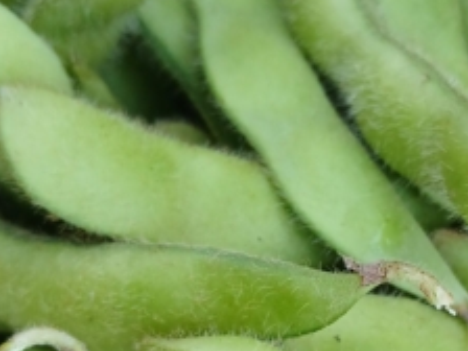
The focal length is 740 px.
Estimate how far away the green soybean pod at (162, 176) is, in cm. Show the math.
Edges: (0, 133), (329, 252)
Actual size: about 5.2 cm
Apparent size = sqrt((329 - 0)^2 + (252 - 133)^2) = 350 px
Depth = focal length * actual size / apparent size = 740 * 5.2 / 350 = 11.0 cm
